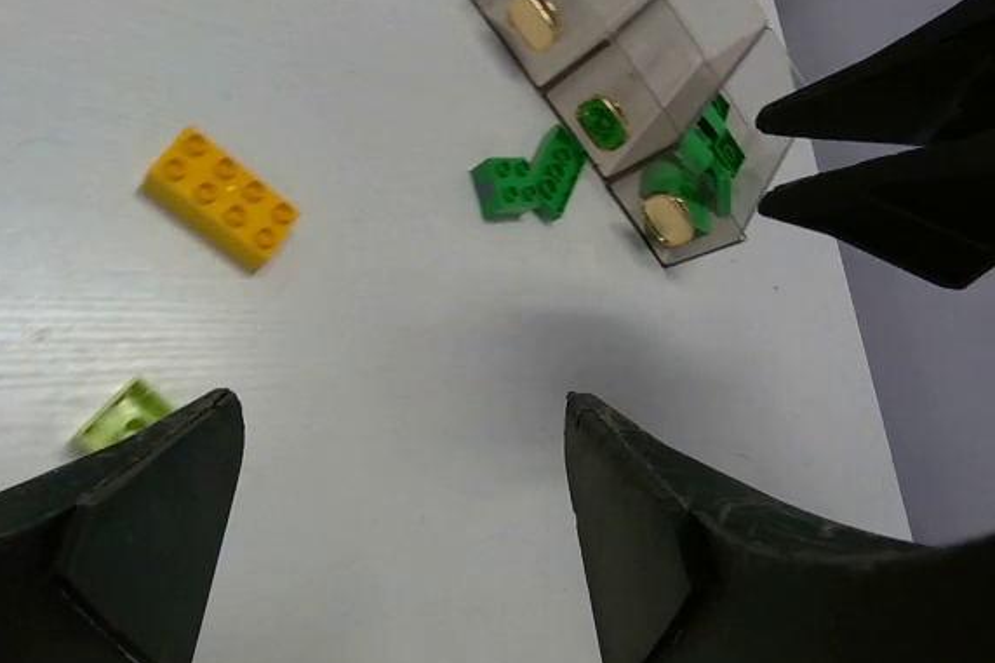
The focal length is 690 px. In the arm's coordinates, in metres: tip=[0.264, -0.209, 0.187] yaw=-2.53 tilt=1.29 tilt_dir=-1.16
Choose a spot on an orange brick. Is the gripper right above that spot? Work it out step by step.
Orange brick: pixel (223, 199)
Where the gripper would land: (177, 483)
Gap right in the picture: about -0.001 m
Gap up in the picture: about 0.122 m
Picture right, in the arm's axes = (cos(yaw), sin(yaw)) = (cos(-2.53), sin(-2.53)) = (-0.819, -0.574)
Picture up, in the arm's axes = (-sin(yaw), cos(yaw)) = (0.574, -0.819)
Move = gap right * picture right + gap up * picture up = -0.001 * (-0.819, -0.574) + 0.122 * (0.574, -0.819) = (0.071, -0.099) m
New position = tip + move = (0.264, -0.209) + (0.071, -0.099) = (0.335, -0.308) m
Length of the move = sqrt(0.071^2 + (-0.099)^2) = 0.122 m
Lined up (within 0.02 m)? 0.122 >= 0.02, so no
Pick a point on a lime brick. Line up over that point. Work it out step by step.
Lime brick: pixel (124, 415)
Where the gripper would land: (177, 483)
Gap right in the picture: about -0.028 m
Gap up in the picture: about 0.022 m
Picture right, in the arm's axes = (cos(yaw), sin(yaw)) = (cos(-2.53), sin(-2.53)) = (-0.819, -0.574)
Picture up, in the arm's axes = (-sin(yaw), cos(yaw)) = (0.574, -0.819)
Move = gap right * picture right + gap up * picture up = -0.028 * (-0.819, -0.574) + 0.022 * (0.574, -0.819) = (0.036, -0.002) m
New position = tip + move = (0.264, -0.209) + (0.036, -0.002) = (0.300, -0.211) m
Length of the move = sqrt(0.036^2 + (-0.002)^2) = 0.036 m
Lined up before moving (within 0.02 m)? 0.036 >= 0.02, so no
